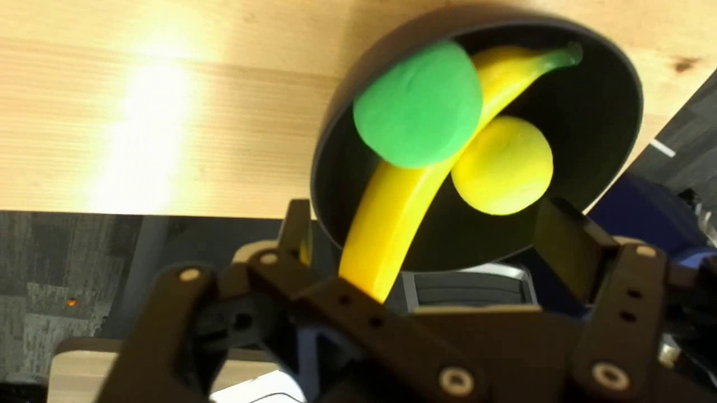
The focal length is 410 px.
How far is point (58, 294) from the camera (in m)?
1.391
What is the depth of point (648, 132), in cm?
28.4
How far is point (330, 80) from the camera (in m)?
0.232
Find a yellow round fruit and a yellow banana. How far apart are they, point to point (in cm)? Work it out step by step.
Yellow round fruit: at (504, 164), depth ≈ 22.1 cm
Yellow banana: at (386, 224), depth ≈ 21.9 cm
Difference in the image plane ≈ 7.1 cm
Depth difference = 22.1 − 21.9 = 0.2 cm
Straight-line distance = √(difference in the image plane² + depth difference²) = √(7.1² + 0.2²) = 7.1 cm
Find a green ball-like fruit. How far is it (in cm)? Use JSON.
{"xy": [420, 106], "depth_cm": 18.4}
